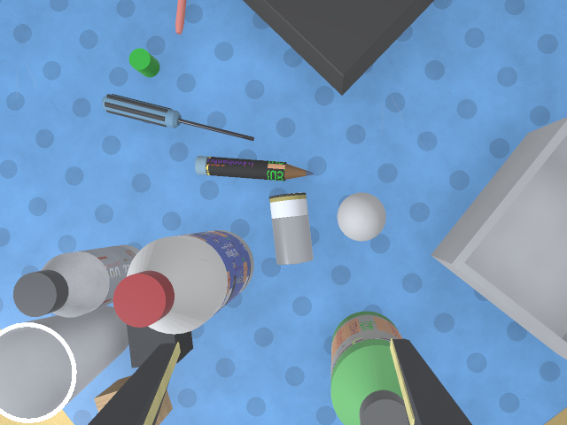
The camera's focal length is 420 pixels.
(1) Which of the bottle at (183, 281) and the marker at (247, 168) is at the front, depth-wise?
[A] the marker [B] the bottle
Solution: B
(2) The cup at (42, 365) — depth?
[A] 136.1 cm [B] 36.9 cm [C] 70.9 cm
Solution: B
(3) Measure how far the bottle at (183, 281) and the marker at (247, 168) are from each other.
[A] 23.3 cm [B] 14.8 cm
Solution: B
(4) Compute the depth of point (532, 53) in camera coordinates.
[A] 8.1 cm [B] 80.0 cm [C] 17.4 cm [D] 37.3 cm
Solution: D
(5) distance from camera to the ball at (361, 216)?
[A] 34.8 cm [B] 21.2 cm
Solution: A
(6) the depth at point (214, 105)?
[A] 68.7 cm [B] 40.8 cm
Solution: B
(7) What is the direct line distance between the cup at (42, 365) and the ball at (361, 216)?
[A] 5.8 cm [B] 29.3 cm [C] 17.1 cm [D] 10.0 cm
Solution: B
